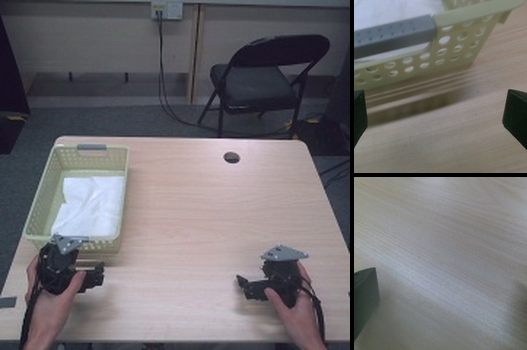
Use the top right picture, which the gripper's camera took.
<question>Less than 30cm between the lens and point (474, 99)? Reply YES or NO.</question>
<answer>YES.</answer>
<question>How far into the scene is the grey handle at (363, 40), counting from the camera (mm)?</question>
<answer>Around 79mm.</answer>
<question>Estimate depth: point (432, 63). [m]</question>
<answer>Around 0.149m.</answer>
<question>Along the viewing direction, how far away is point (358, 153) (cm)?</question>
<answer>Around 13.0cm.</answer>
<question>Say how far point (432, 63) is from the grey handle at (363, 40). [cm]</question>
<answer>Around 7.8cm.</answer>
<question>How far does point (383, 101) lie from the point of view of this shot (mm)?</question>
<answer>Around 152mm.</answer>
